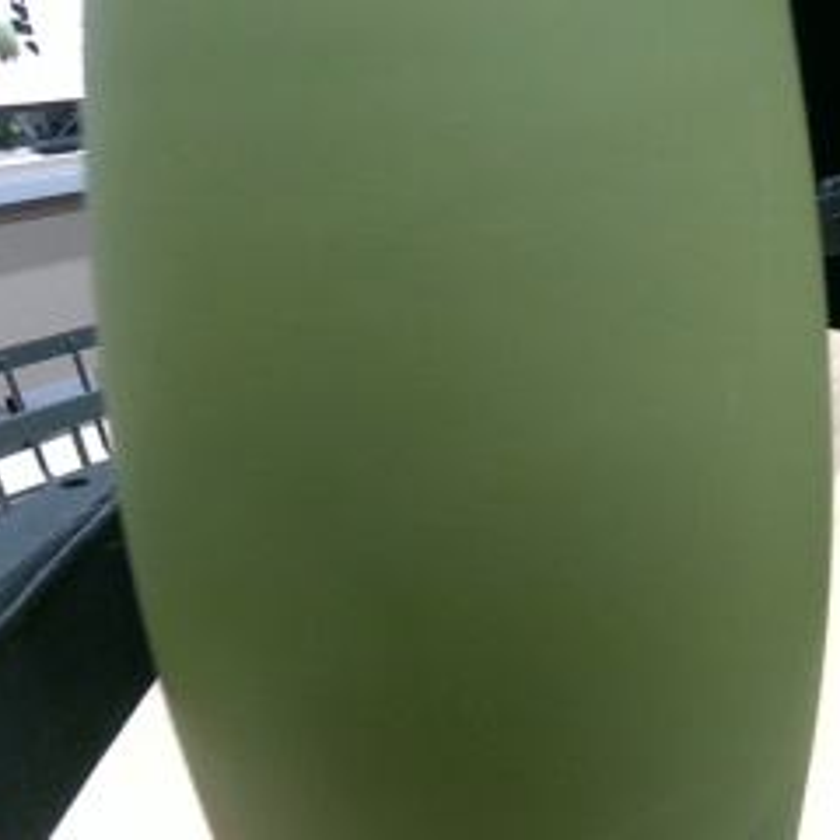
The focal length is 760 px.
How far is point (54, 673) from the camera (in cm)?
6.7
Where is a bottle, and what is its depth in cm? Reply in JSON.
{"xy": [456, 421], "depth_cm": 4.4}
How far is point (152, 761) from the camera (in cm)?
24.0
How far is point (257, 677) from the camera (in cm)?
5.3
